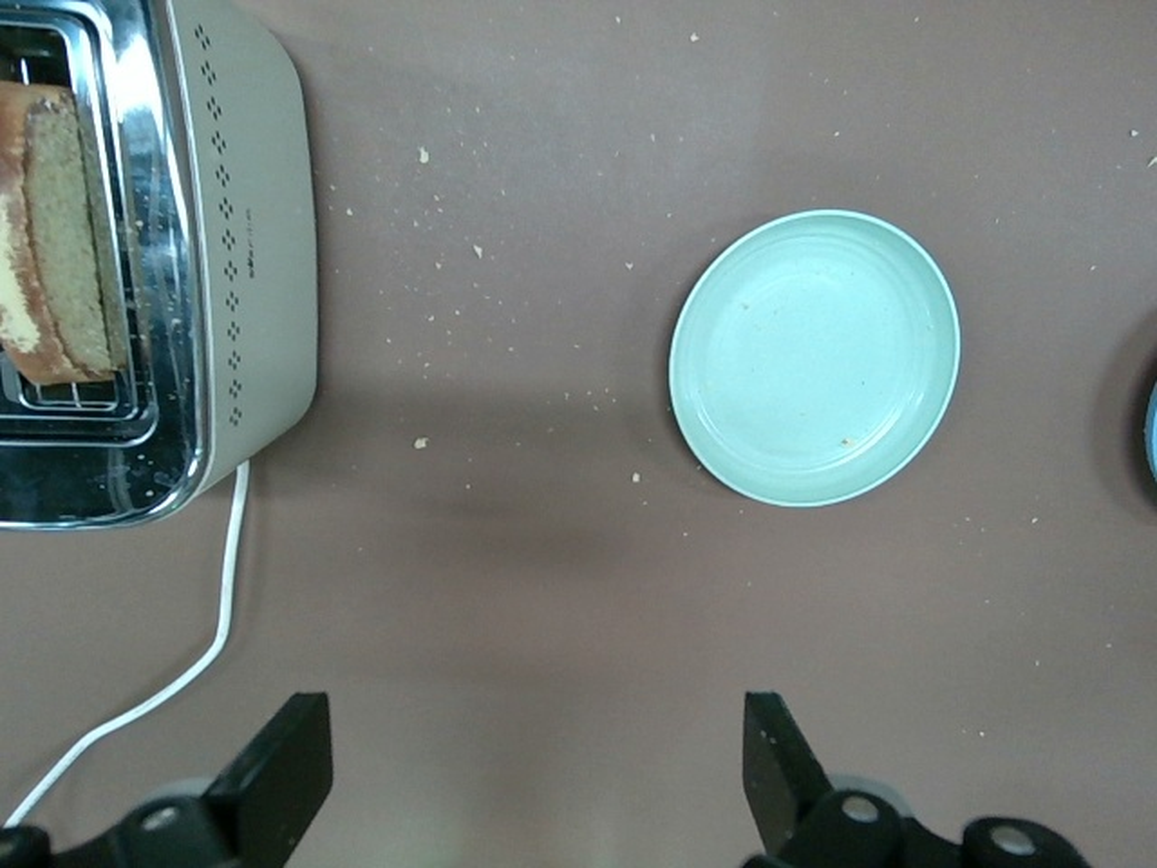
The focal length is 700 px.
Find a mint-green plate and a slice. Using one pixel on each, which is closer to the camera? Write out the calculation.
Mint-green plate: at (818, 342), depth ≈ 48.0 cm
Slice: at (55, 330), depth ≈ 23.8 cm
Compare the depths: 23.8 < 48.0
Closer: slice
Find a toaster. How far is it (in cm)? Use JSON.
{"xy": [187, 89], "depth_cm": 26.4}
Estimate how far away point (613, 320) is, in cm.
46.8
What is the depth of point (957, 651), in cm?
56.1
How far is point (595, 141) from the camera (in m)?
0.437
